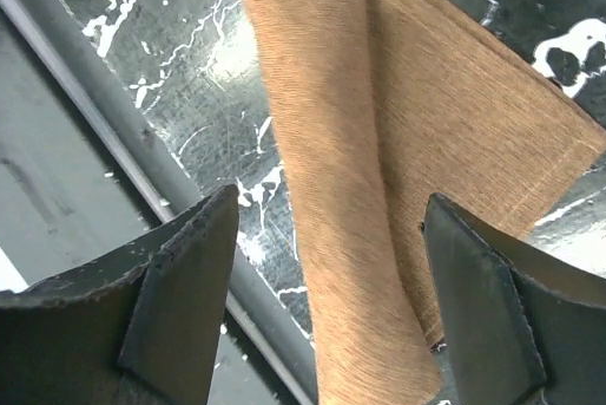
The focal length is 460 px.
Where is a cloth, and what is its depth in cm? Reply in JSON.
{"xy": [401, 103], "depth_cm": 20.6}
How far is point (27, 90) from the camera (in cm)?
27.2
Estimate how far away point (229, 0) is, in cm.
22.1
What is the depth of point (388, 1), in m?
0.20
